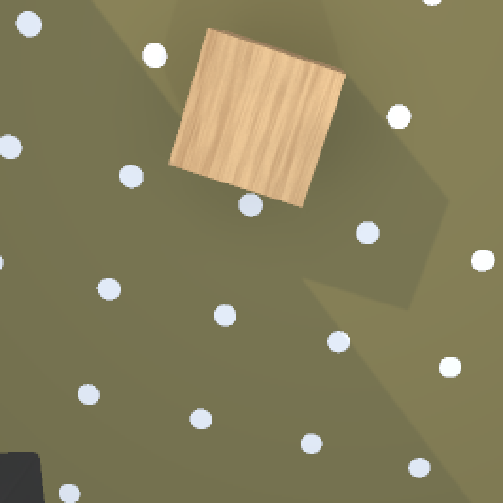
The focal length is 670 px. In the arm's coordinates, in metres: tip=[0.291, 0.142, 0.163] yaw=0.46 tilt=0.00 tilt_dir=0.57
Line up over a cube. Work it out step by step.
Cube: at (256, 116)
Spot straight below the gripper: (338, 243)
Gap right in the image ≈ -0.023 m
Gap up in the image ≈ 0.051 m
Image right, in the arm's axes = (cos(yaw), sin(yaw)) = (cos(0.46), sin(0.46)) = (0.896, 0.444)
Image up, in the arm's axes = (-sin(yaw), cos(yaw)) = (-0.444, 0.896)
Move = gap right · image right + gap up · image up = -0.023 · (0.896, 0.444) + 0.051 · (-0.444, 0.896) = (-0.043, 0.035) m
Target = tip + move = (0.291, 0.142) + (-0.043, 0.035) = (0.248, 0.177) m
Distance to move = √((-0.043)² + 0.035²) = 0.055 m
Lined up to begin with (within 0.02 m)? 0.055 ≥ 0.02, so no
